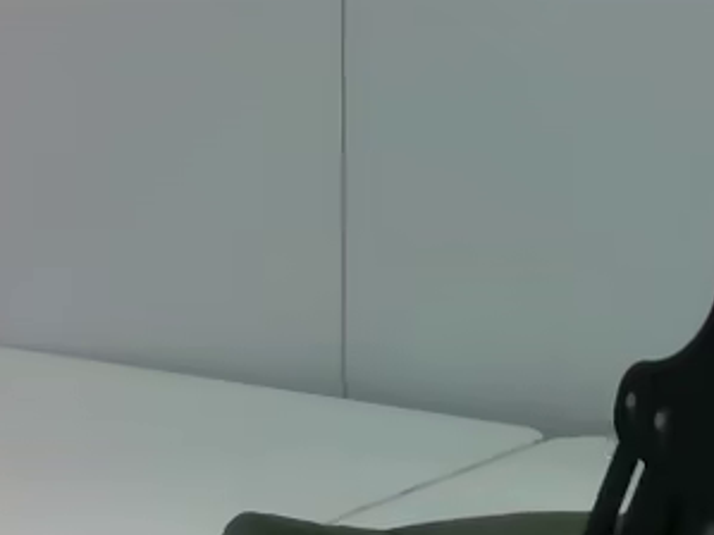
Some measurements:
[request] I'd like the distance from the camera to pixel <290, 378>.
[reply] around 1116mm
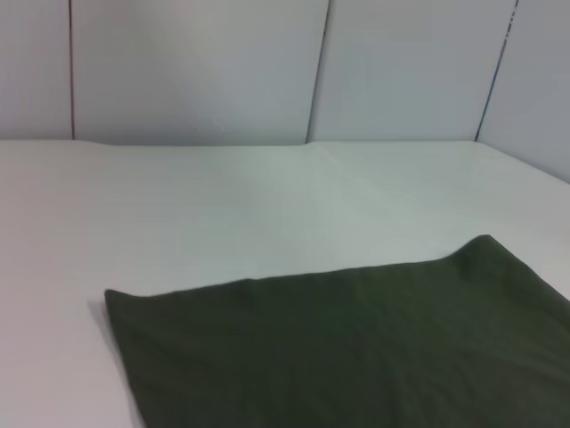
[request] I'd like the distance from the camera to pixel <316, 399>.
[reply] around 400mm
